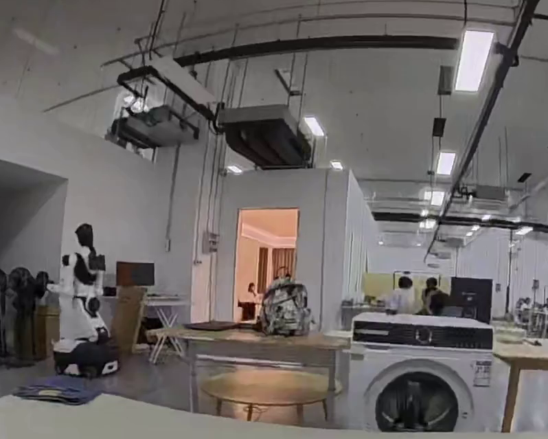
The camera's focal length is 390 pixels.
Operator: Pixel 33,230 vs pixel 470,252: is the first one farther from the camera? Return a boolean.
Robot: false
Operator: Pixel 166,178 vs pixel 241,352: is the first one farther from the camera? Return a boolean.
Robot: true
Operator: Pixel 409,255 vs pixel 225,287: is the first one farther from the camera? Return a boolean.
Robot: true
